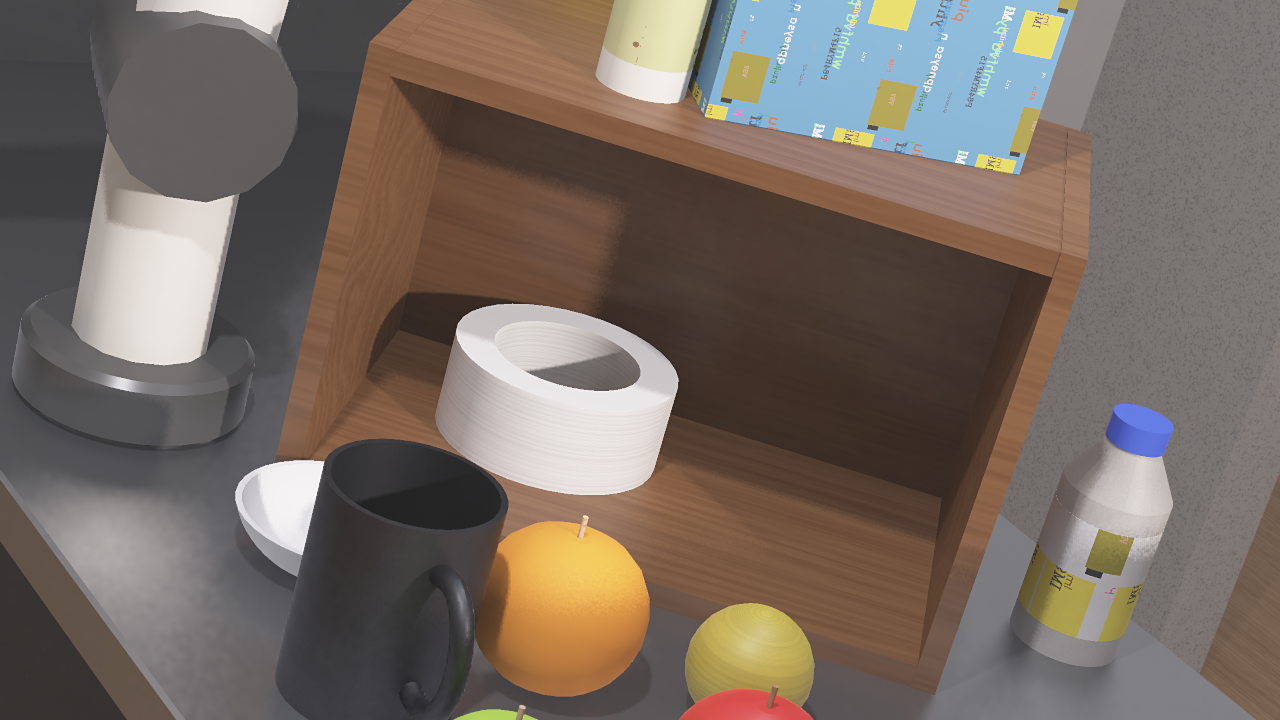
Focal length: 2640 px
### Estimate the distance that separates the bottle near x=1097, y=542 and the ball near x=750, y=654. (in cm)
23

### Estimate the distance that separates the spot at pixel x=249, y=122 and the mug near x=390, y=583. (in cm)
26

### Estimate the distance that separates the spot at pixel x=741, y=217 and the spot at pixel x=794, y=689. (in cm)
32

### Estimate the distance that separates the spot at pixel x=1257, y=336 and the spot at pixel x=1023, y=528. (in cm)
48

### Estimate the distance that separates the spot at pixel x=594, y=60 and the spot at pixel x=506, y=172. (in cm)
17

